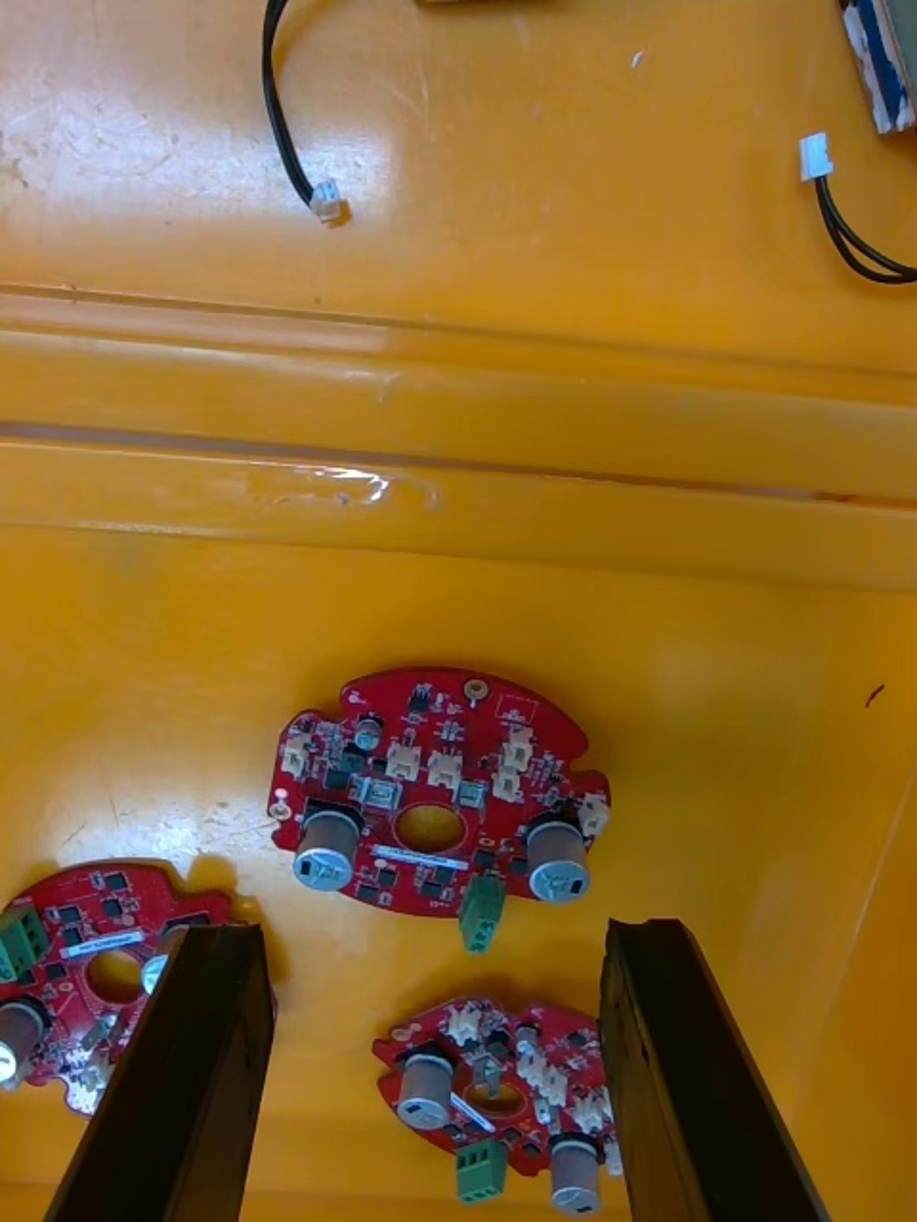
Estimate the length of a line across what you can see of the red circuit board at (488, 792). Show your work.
Actual span ≈ 9.2 cm
Opposite edges: (272, 792), (608, 792)
Span in pixels = 608 - 272 = 336 px
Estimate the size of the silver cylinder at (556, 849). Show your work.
Actual span ≈ 2.1 cm
Opposite edges: (554, 821), (561, 901)
Span in pixels = √((561 - 554)² + (901 - 821)²) = 80 px
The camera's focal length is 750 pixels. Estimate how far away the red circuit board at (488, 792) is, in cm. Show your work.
Distance from the camera = focal length · actual span / span in pixels = 750 · 9.2 / 336 = 20.5 cm
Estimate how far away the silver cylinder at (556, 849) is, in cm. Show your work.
Distance from the camera = focal length · actual span / span in pixels = 750 · 2.1 / 80 = 19.7 cm
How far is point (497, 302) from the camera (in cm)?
17.3
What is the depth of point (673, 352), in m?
0.177
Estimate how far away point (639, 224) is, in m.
0.168
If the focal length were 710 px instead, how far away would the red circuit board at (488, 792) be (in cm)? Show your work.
Distance from the camera = focal length · actual span / span in pixels = 710 · 9.2 / 336 = 19.4 cm
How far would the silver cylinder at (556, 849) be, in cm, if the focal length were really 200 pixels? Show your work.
Distance from the camera = focal length · actual span / span in pixels = 200 · 2.1 / 80 = 5.2 cm
